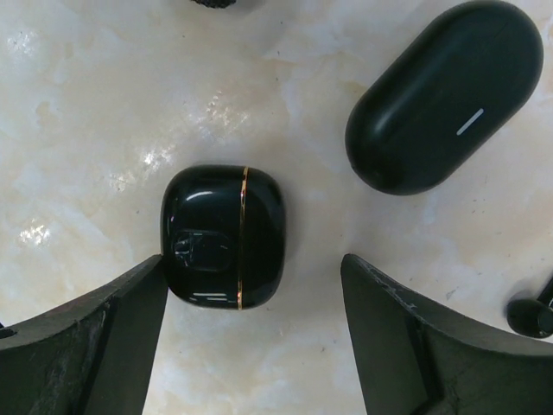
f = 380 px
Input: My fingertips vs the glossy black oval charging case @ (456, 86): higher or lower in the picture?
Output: The fingertips are lower in the picture.
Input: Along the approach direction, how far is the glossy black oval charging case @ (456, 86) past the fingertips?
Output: 0.7 inches more.
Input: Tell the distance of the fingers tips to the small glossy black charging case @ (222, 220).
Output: Looks like 1.3 inches.
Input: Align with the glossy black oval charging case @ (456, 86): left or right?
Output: Right for the glossy black oval charging case @ (456, 86).
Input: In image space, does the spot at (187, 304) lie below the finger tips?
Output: Yes.
